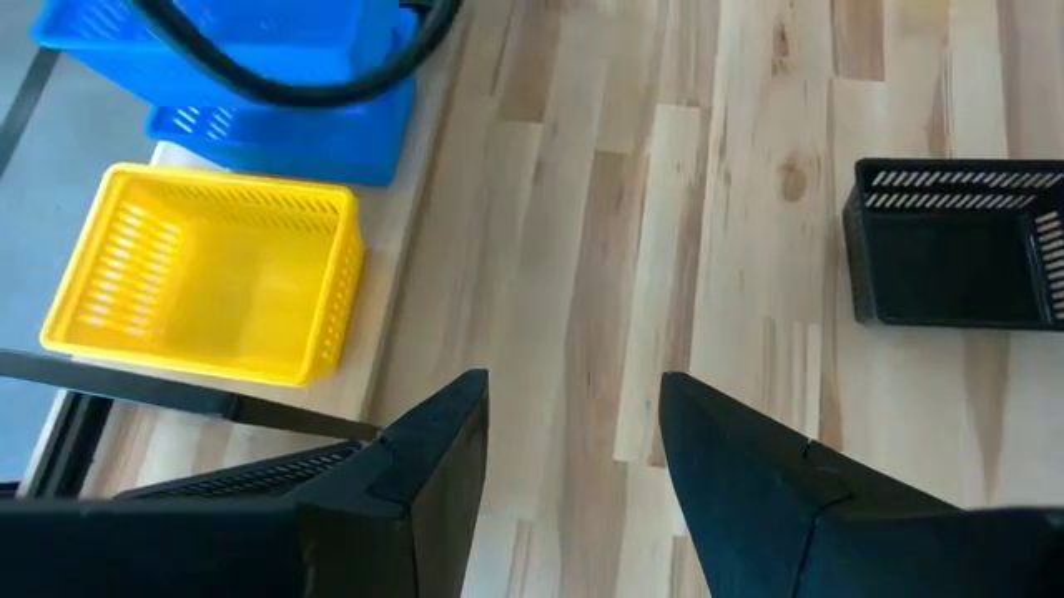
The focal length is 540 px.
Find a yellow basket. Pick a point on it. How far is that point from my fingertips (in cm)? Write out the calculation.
Where the fingertips would meet: at (585, 398), depth ≈ 11.0 cm
Yellow basket: at (210, 273), depth ≈ 37.1 cm
Forward = object depth - fingertip depth = 37.1 - 11.0 = 26.1 cm
Right of the fingertips ≈ -23.6 cm
Down from the fingertips ≈ -4.1 cm
Distance = √(forward² + right² + down²) = √(26.1² + (-23.6)² + (-4.1)²) = 35.4 cm
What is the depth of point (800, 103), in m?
0.431
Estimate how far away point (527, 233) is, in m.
0.413
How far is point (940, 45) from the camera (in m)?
0.439
